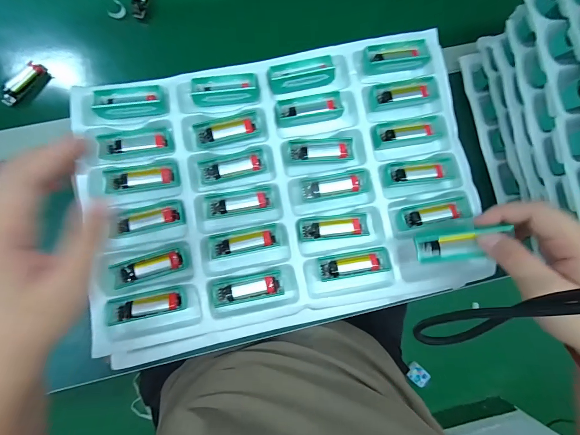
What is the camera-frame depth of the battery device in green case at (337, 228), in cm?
35.2
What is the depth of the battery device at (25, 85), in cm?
40.3
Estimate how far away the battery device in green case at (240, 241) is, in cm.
35.0
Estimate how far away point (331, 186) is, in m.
0.351
